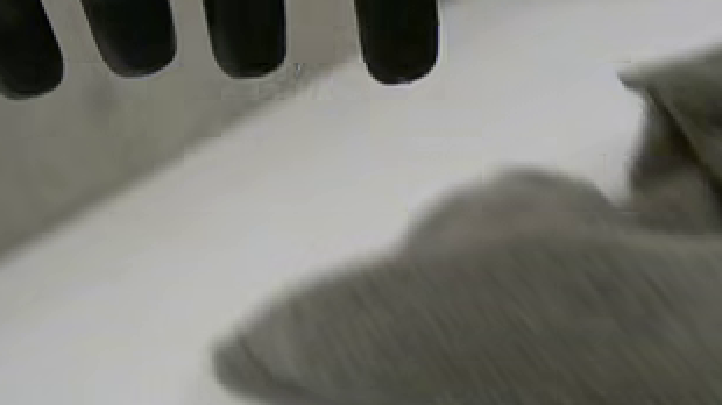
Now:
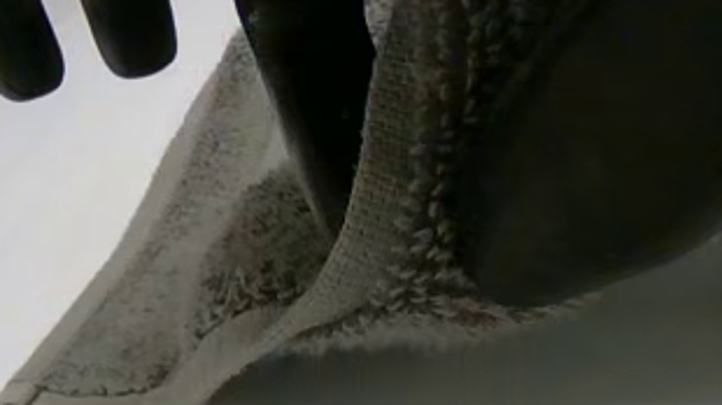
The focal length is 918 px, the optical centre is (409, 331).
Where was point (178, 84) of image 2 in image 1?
[318, 265]
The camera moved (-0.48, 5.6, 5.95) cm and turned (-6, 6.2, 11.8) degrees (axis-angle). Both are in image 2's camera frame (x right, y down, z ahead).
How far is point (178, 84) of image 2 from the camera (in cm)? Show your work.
In image 1: (318, 265)
Lens distortion: small
Corrected for the turn = (318, 265) rotated by (6, -6.2, -11.8) degrees = (193, 197)
Disparity in y = 197 − 84 = 113 px
Pixels from centre = 197 − 331 = -134 px
Depth = (focal length × move down − pixels from centre × move ahead) ÷ disparity = (918 × 5.6 − (-134) × 5.95) ÷ 113 = (5140.8 − (-797.3)) ÷ 113 = 5938.1 ÷ 113 = 52.5 cm
